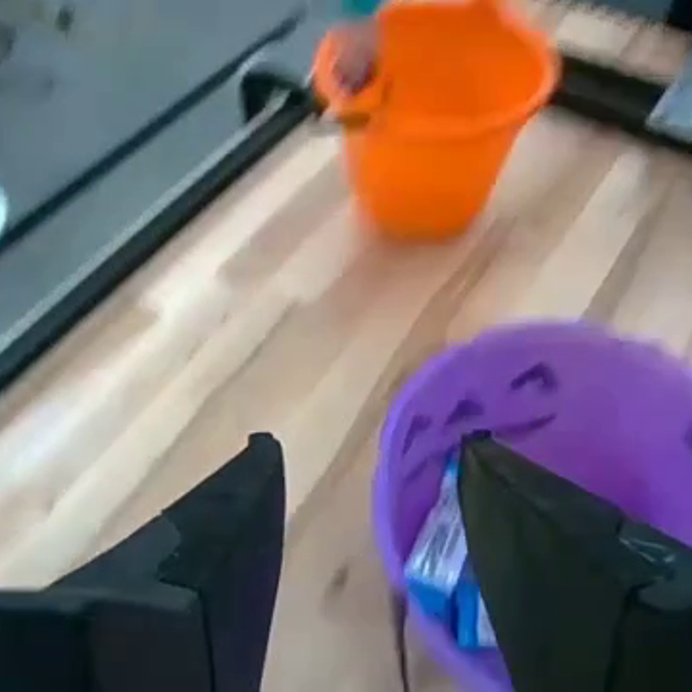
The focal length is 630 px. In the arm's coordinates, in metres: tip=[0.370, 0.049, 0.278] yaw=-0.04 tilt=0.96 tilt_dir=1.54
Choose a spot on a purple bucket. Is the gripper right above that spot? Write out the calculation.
Purple bucket: pixel (591, 402)
Spot straight below the gripper: (346, 681)
Gap right in the picture ≈ 0.134 m
Gap up in the picture ≈ 0.122 m
Picture right, in the arm's axes = (cos(yaw), sin(yaw)) = (cos(-0.04), sin(-0.04)) = (0.999, -0.040)
Picture up, in the arm's axes = (-sin(yaw), cos(yaw)) = (0.040, 0.999)
Move = gap right · picture right + gap up · picture up = 0.134 · (0.999, -0.040) + 0.122 · (0.040, 0.999) = (0.139, 0.117) m
Goal = tip + move = (0.370, 0.049) + (0.139, 0.117) = (0.509, 0.166) m
Distance to move = √(0.139² + 0.117²) = 0.182 m
Lined up (within 0.02 m)? 0.182 ≥ 0.02, so no
